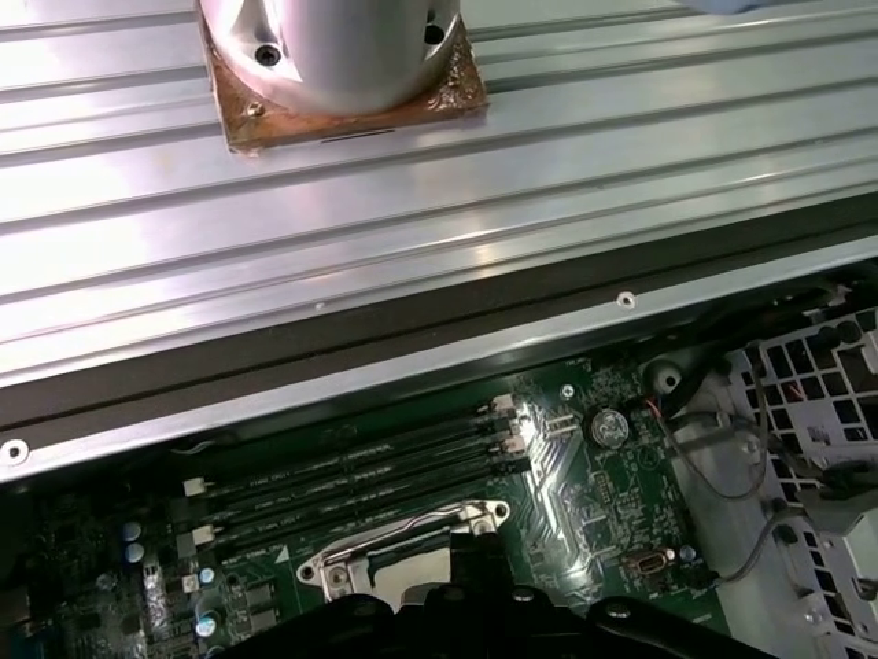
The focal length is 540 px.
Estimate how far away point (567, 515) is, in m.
0.27
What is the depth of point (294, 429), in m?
0.26
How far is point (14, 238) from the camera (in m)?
0.28
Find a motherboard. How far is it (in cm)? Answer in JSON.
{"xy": [187, 552], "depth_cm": 23.3}
